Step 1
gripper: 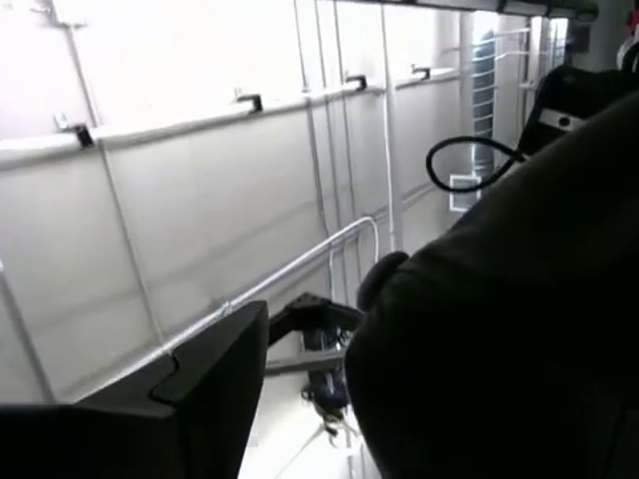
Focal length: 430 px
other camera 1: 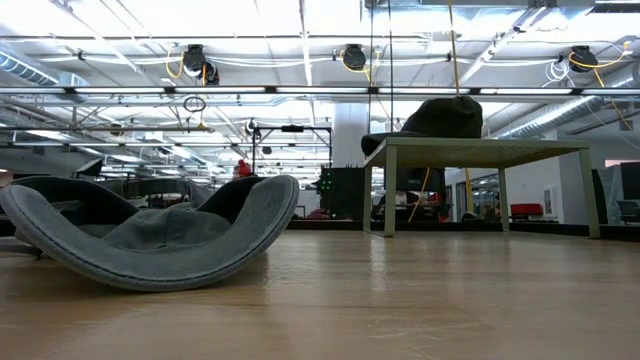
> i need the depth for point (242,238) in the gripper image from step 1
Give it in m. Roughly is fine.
2.4
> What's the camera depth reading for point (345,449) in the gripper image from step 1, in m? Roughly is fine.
3.3
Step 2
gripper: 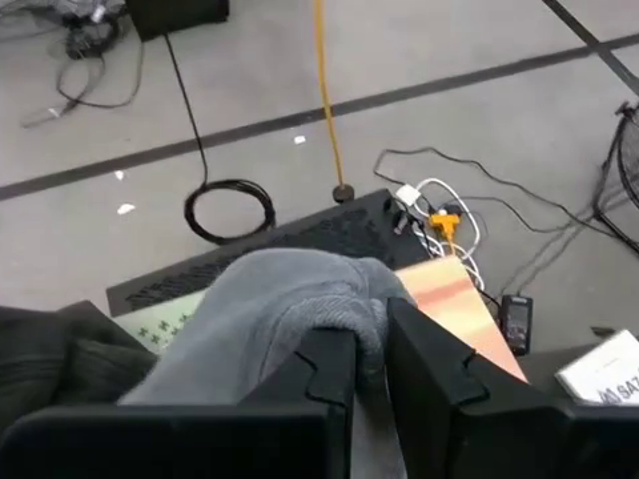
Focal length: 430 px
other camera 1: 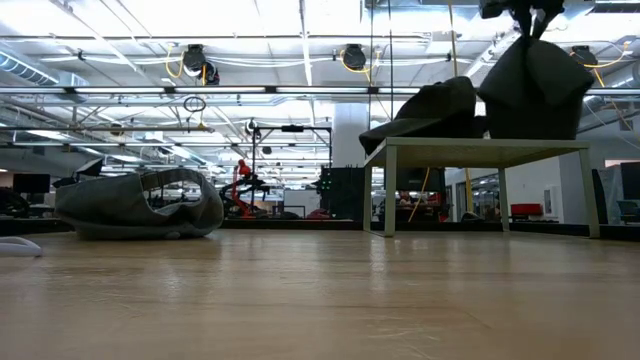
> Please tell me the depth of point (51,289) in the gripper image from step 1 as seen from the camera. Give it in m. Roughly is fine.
1.7
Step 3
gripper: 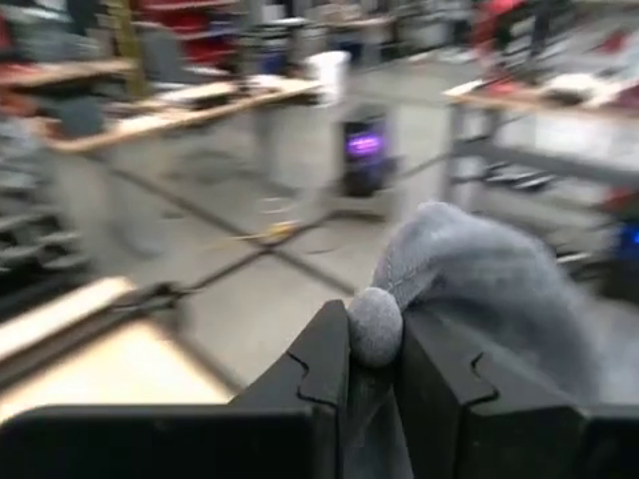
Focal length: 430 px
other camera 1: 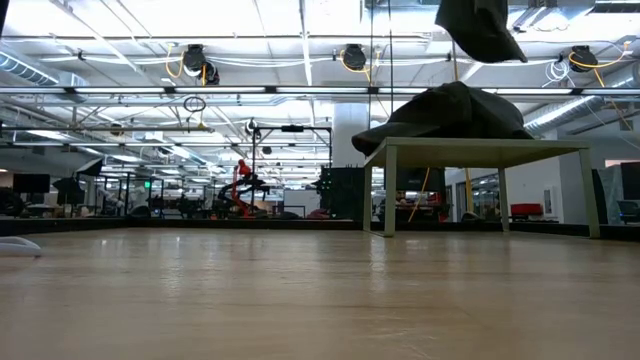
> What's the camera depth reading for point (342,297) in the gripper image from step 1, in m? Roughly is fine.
3.3
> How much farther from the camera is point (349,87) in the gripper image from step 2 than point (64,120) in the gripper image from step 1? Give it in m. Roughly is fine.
0.3
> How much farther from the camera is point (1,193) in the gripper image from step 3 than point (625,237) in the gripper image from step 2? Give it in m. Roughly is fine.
0.8
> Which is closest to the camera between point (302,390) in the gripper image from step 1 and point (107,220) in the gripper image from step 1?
point (107,220) in the gripper image from step 1
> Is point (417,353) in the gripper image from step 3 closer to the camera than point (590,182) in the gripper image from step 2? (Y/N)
Y
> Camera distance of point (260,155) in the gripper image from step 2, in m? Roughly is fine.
1.8
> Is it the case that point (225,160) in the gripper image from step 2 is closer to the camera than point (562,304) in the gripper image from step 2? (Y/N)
N
